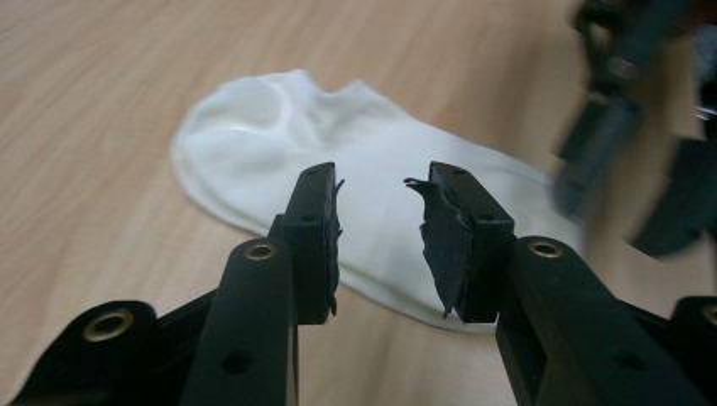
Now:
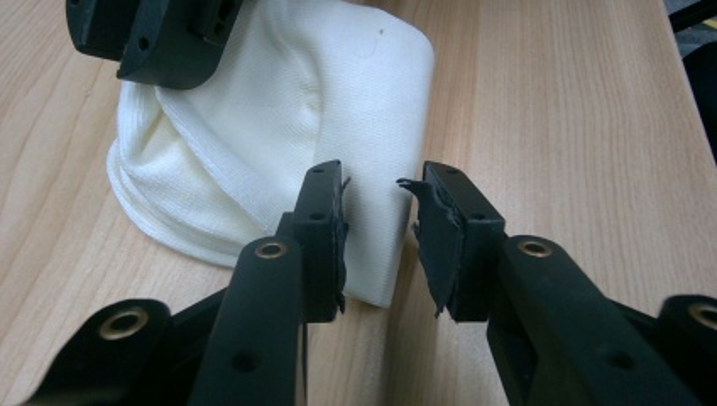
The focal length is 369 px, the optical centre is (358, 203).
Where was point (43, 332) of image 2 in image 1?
[232, 205]
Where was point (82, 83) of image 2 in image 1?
[253, 62]
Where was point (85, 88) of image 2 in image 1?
[255, 65]
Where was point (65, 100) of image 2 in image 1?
[242, 71]
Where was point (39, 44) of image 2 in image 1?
[226, 33]
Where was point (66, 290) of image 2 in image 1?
[245, 184]
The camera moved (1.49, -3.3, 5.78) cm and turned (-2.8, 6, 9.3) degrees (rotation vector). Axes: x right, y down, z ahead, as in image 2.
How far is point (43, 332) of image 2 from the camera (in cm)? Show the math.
Match in image 1: (232, 205)
Lens distortion: small
Without the rotation = (232, 205) rotated by (2.8, -6, -9.3) degrees = (188, 211)
Shift in x = 188 - 43 = 145 px
Pixels from centre = 188 - 358 = -170 px
Depth = (focal length * move right - pixels from centre * move ahead) / shift = (369 * 1.49 - (-170) * 5.78) / 145 = (549.81 - (-982.6)) / 145 = 1532.41 / 145 = 10.6 cm
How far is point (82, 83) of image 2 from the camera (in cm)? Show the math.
Match in image 1: (253, 62)
Lens distortion: small
Without the rotation = (253, 62) rotated by (2.8, -6, -9.3) degrees = (183, 58)
Shift in x = 183 - 82 = 101 px
Pixels from centre = 183 - 358 = -175 px
Depth = (focal length * move right - pixels from centre * move ahead) / shift = (369 * 1.49 - (-175) * 5.78) / 101 = (549.81 - (-1011.5)) / 101 = 1561.31 / 101 = 15.5 cm
